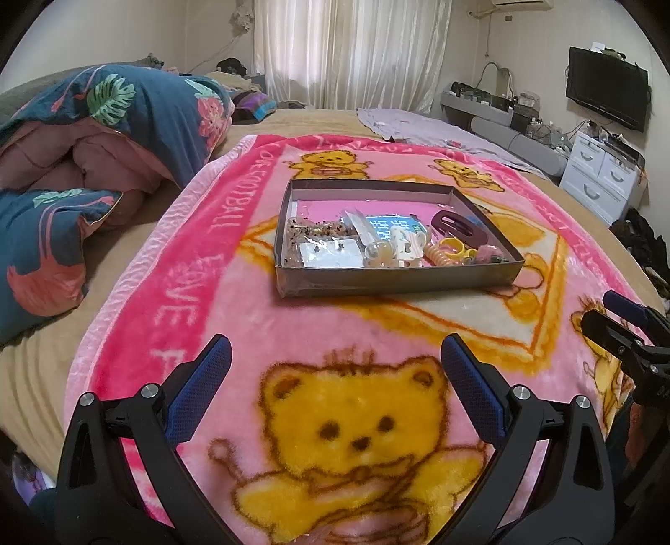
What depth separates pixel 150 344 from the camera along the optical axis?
19.8 centimetres

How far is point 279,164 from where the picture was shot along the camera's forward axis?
56.6 centimetres

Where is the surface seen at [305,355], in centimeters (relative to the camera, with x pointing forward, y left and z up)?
(20.5, 2.3, -7.4)

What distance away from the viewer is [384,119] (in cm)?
121.4

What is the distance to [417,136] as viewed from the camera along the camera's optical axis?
850 millimetres

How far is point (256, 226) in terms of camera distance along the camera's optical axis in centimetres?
36.4

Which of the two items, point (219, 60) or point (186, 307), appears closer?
point (186, 307)

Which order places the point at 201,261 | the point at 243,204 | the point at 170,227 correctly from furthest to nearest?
the point at 243,204 > the point at 170,227 > the point at 201,261

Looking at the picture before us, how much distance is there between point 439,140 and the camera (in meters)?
0.862

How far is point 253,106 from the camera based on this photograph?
3.504 ft

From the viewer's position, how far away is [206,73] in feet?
5.772

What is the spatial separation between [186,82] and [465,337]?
65.5cm

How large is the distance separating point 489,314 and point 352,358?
6.47 inches

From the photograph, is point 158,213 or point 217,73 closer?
point 158,213

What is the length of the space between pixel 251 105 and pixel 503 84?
303.7 centimetres

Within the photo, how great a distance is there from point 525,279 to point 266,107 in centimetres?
143.4

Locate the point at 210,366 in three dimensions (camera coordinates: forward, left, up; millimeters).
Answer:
(88, 49, -39)

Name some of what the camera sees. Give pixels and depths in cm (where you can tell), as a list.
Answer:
- white earring card [331,254]: 27.0 cm
- wall TV [606,99]
- folded blue floral quilt [104,138]
- shallow grey cardboard tray [397,283]: 25.6 cm
- lilac sheet [423,125]
- pink teddy-bear blanket [202,260]: 30.3 cm
